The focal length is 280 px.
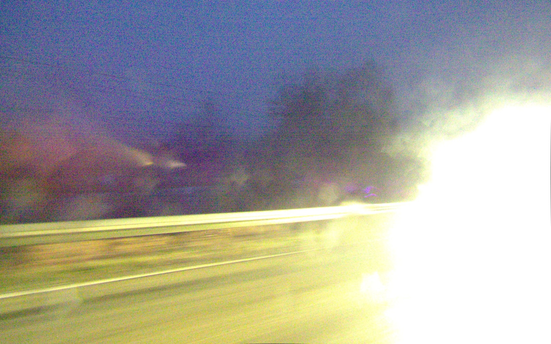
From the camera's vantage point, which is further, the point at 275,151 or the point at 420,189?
the point at 275,151

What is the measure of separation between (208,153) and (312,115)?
14.0 m

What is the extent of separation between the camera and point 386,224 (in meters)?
8.06

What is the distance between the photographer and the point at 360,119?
110ft

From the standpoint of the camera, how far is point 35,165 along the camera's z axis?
1681 cm

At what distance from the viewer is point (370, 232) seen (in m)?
7.08

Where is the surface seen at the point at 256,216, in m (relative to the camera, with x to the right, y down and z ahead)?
(-0.45, 0.91, 6.22)

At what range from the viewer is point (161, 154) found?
84.0 feet

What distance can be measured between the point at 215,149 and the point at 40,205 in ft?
40.4

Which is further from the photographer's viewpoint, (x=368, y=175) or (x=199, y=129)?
(x=368, y=175)

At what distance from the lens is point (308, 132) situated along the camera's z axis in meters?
29.1

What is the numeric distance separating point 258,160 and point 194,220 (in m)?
23.3

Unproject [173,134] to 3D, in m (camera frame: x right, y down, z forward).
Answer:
(-9.43, -3.42, 25.65)

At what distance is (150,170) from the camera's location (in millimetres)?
25218

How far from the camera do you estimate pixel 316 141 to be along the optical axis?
108 ft

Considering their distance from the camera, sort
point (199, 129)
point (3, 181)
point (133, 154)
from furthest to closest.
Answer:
point (199, 129)
point (133, 154)
point (3, 181)

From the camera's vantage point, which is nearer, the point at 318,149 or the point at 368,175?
the point at 318,149

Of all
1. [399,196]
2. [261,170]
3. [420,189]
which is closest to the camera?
[399,196]

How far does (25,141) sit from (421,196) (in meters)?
22.0

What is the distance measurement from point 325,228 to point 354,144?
3095cm

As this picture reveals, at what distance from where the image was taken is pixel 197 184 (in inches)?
1025

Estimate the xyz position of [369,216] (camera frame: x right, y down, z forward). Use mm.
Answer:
(2852, 1250, 8738)

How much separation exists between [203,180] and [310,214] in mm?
20579
